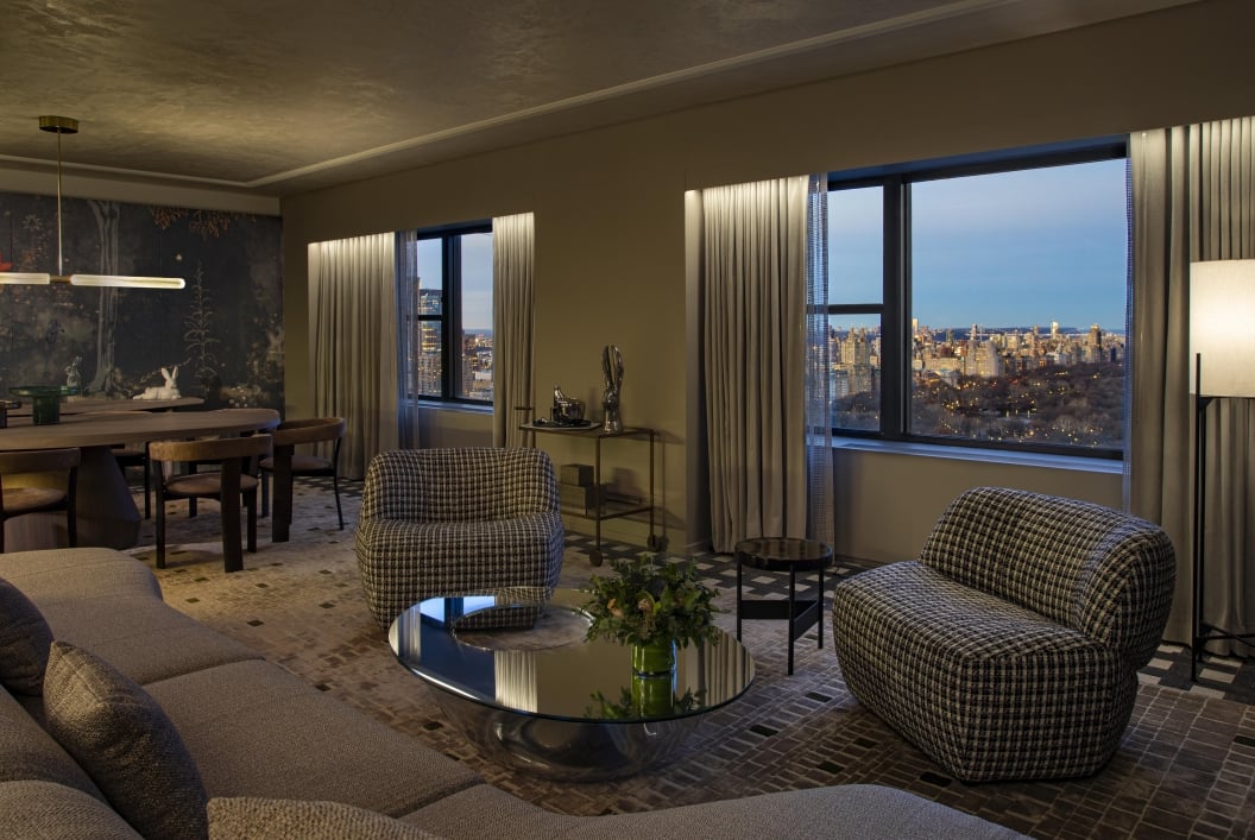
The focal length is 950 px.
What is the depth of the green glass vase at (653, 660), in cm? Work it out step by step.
Opposite edges: (631, 658), (675, 658)
True span ~ 13.0 cm
Apparent span = 675 - 631 = 44 px
Depth = focal length * true span / apparent span = 950 * 13.0 / 44 = 280.7 cm
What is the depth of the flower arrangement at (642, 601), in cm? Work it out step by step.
Opposite edges: (584, 607), (715, 607)
True span ~ 37.7 cm
Apparent span = 715 - 584 = 131 px
Depth = focal length * true span / apparent span = 950 * 37.7 / 131 = 273.4 cm
